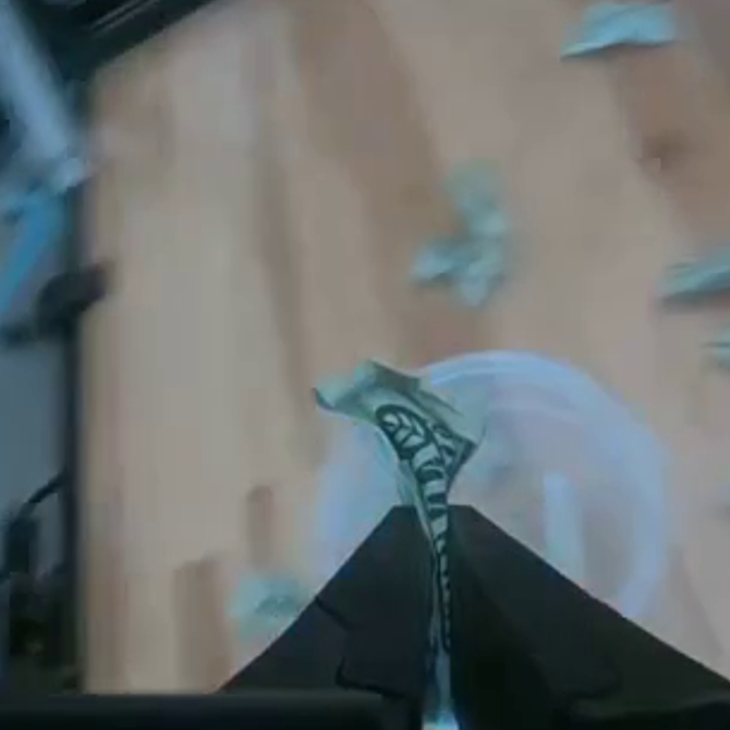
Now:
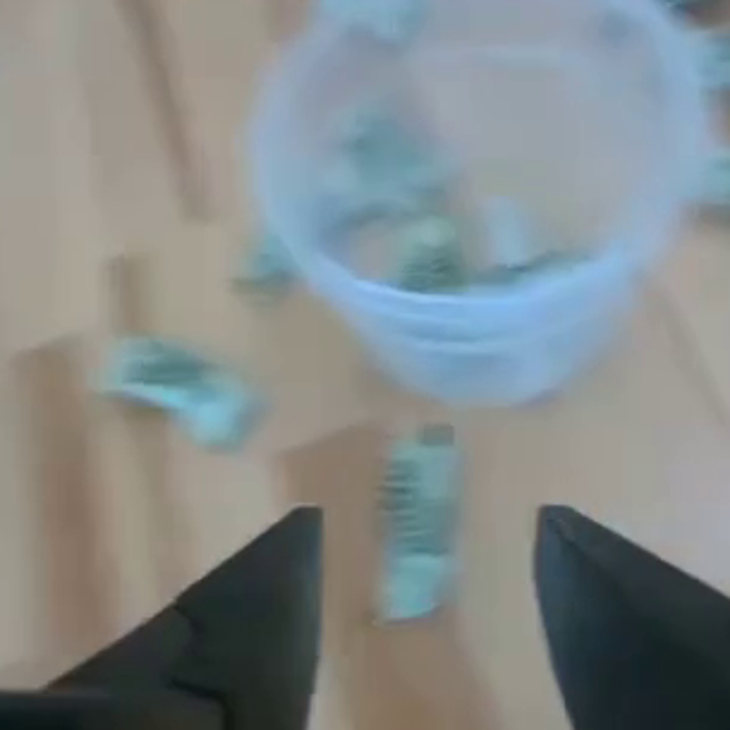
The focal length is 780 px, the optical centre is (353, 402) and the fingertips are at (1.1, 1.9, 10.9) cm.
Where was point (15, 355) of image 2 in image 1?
[179, 567]
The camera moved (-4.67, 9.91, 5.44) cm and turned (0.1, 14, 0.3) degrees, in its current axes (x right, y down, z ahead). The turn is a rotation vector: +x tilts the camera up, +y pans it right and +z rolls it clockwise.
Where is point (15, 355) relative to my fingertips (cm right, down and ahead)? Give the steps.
In image 1: (179, 567)
Lens distortion: small
With the camera's turn undone = (179, 567) rotated by (-0.1, -14, -0.3) degrees = (-36, 585)
Disparity in y = 585 − 355 = 230 px
Pixels from centre = 585 − 402 = 183 px
Depth = (focal length × move down − pixels from centre × move ahead) / disparity = (780 × 9.91 − 183 × 5.44) / 230 = (7729.8 − 995.52) / 230 = 6734.28 / 230 = 29.3 cm
Right of the camera = (x − centre x) × depth / focal length = (15 − 353) × 29.3 / 780 = -12.7 cm
Down from the camera = (y − centre y) × depth / focal length = (355 − 402) × 29.3 / 780 = -1.8 cm
From the fingertips = (right, down, depth) − fingertips = (-12.7, -1.8, 29.3) − (1.1, 1.9, 10.9) = (-13.8, -3.7, 18.4) cm
Between the fingers? no
